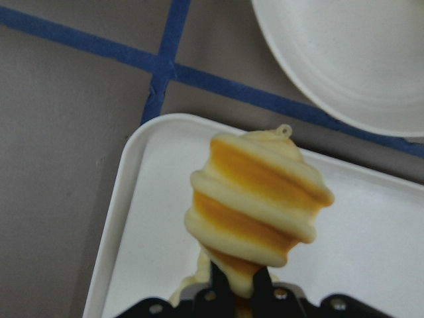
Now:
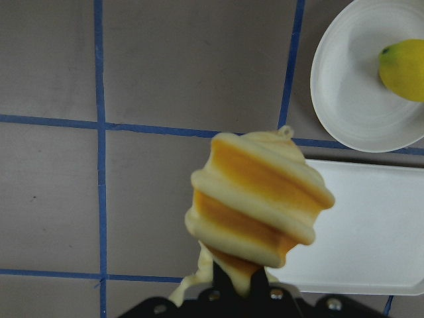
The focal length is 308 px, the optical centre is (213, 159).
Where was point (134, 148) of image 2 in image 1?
out of view
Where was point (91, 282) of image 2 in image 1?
out of view
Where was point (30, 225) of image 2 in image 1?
out of view
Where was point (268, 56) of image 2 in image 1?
out of view
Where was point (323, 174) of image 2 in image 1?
hidden
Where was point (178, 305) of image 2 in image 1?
on the gripper
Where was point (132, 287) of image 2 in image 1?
out of view
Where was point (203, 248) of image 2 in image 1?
moved
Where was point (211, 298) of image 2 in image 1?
on the gripper
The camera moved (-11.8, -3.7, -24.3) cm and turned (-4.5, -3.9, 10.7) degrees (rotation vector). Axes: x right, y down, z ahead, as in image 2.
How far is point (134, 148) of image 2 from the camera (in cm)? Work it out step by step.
Match in image 1: out of view, so can't triangulate
Depth by eye: about 41.6 cm
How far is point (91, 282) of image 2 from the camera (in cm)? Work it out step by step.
Match in image 1: out of view, so can't triangulate
Depth by eye: about 48.1 cm
